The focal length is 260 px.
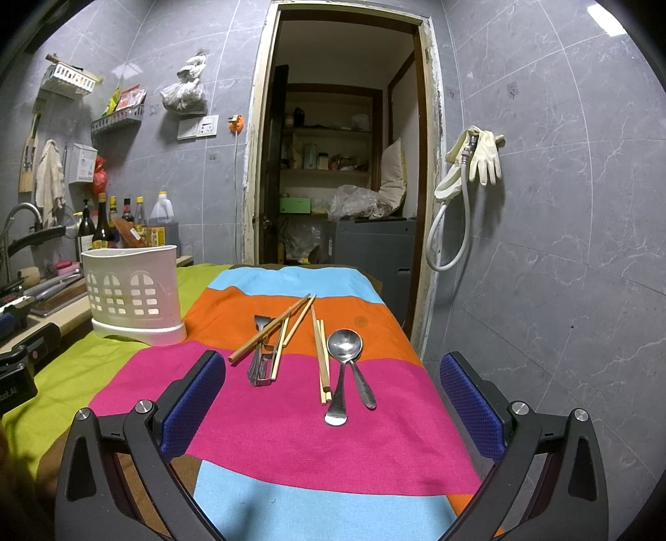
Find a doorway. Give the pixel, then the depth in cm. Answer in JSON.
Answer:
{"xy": [341, 167], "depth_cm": 207.5}

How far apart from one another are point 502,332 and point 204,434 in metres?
0.831

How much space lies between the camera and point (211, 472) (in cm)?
12.4

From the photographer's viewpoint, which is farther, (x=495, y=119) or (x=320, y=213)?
(x=320, y=213)

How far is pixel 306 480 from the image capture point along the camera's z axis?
0.429ft

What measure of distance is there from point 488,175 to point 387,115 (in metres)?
1.621

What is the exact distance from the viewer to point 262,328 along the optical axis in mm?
344

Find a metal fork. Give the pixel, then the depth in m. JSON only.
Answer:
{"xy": [257, 354], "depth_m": 0.292}

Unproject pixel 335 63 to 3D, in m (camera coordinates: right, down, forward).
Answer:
(0.046, -1.861, 1.637)

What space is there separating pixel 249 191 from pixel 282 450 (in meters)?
0.871

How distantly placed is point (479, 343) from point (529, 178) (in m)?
0.586

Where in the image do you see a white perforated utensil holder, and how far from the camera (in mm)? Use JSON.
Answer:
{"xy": [134, 300], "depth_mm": 264}

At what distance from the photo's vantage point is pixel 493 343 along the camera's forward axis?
711 mm

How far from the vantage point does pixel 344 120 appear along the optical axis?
77.75 inches

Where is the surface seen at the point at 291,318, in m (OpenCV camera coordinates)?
(-0.062, 0.064, 0.398)

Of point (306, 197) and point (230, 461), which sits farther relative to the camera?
point (306, 197)

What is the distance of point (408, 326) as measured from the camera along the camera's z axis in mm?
1155

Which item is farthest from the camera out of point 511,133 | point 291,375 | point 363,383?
point 511,133

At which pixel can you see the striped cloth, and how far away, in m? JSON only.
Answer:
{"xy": [291, 458], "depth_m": 0.149}

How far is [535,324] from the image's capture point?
20.84 inches

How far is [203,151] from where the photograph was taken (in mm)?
789
